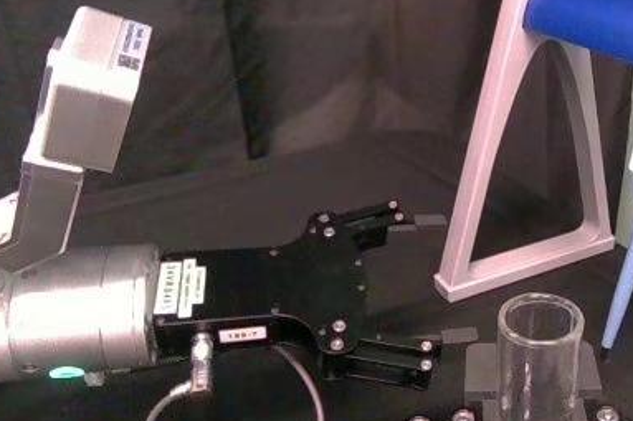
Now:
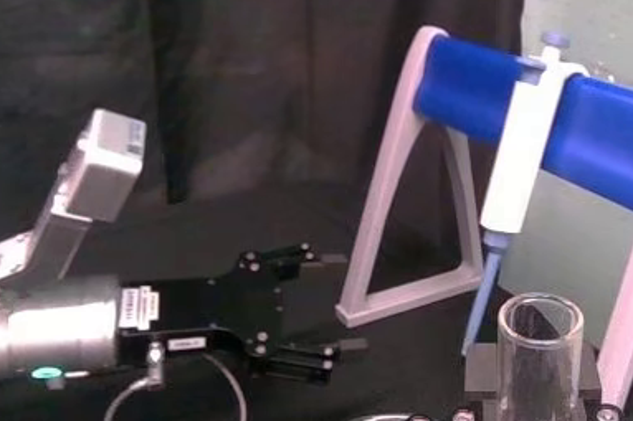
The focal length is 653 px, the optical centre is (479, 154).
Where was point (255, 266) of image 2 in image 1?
[329, 231]
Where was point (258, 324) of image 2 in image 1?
[334, 309]
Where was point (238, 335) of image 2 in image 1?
[307, 325]
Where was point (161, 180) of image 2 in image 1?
[237, 135]
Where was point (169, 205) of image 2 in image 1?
[247, 162]
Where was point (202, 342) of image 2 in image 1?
[262, 333]
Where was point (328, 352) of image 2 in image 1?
[426, 347]
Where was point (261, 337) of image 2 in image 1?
[338, 327]
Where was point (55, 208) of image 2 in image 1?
[28, 154]
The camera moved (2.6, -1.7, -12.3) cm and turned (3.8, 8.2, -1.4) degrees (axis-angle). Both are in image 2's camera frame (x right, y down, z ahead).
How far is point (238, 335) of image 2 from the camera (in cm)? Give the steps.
In image 1: (307, 325)
Lens distortion: small
Corrected for the turn = (307, 325) rotated by (-3.8, -8.2, 1.4) degrees = (193, 377)
Parallax in x = 193 - 238 = -45 px
Pixels from centre = 193 - 479 = -286 px
Depth = (focal length * move right - pixels from centre * move ahead) / parallax = (653 * 2.6 - (-286) * (-12.3)) / (-45) = (1697.8 - 3517.8) / (-45) = -1820 / (-45) = 40.4 cm
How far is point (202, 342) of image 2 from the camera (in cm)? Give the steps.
In image 1: (262, 333)
Lens distortion: small
Corrected for the turn = (262, 333) rotated by (-3.8, -8.2, 1.4) degrees = (141, 386)
Parallax in x = 141 - 202 = -61 px
Pixels from centre = 141 - 479 = -338 px
Depth = (focal length * move right - pixels from centre * move ahead) / parallax = (653 * 2.6 - (-338) * (-12.3)) / (-61) = (1697.8 - 4157.4) / (-61) = -2459.6 / (-61) = 40.3 cm
